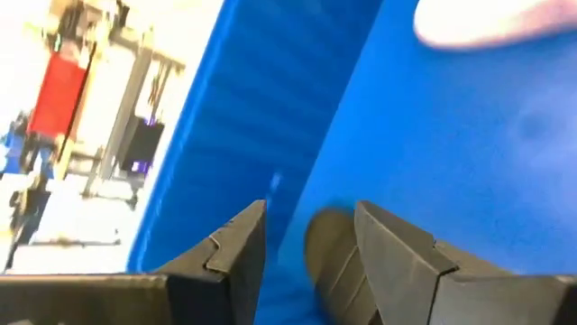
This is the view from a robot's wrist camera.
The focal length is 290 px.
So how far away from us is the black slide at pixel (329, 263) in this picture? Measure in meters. 0.328 meters from the camera.
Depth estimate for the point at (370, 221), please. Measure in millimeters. It's roughly 90 millimeters from the lens.
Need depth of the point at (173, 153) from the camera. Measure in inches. It's roughly 10.8 inches from the lens.
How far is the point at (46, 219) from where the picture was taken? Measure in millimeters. Estimated at 2807 millimeters.
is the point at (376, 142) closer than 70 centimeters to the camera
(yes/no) Yes.
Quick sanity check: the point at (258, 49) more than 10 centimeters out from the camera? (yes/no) Yes.
